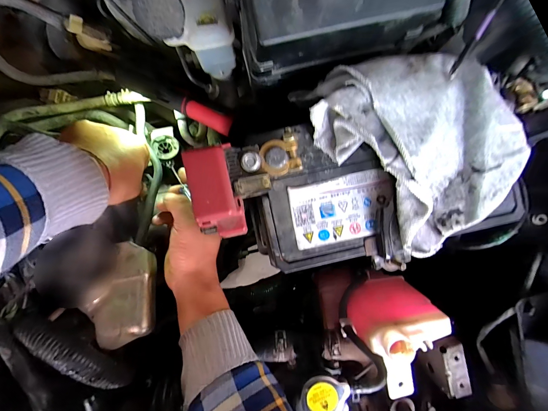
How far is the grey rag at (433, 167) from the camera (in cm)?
22.1
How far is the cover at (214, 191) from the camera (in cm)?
19.6
